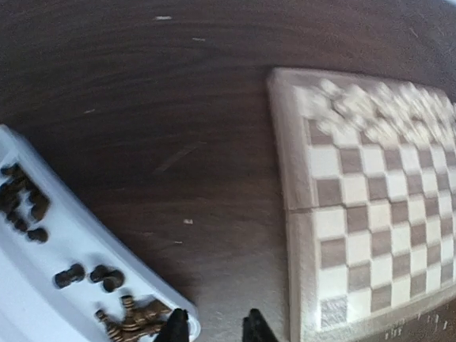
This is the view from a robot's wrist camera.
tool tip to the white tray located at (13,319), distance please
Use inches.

Approx. 10.4 in.

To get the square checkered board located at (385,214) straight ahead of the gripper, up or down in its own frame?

Down.

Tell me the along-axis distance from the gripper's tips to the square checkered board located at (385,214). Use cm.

Approx. 14.1 cm.

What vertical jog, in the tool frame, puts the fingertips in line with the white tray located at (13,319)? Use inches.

5.3 in down.

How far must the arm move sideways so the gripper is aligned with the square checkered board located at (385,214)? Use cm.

17.6 cm to the right.

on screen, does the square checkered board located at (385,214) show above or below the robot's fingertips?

Above.

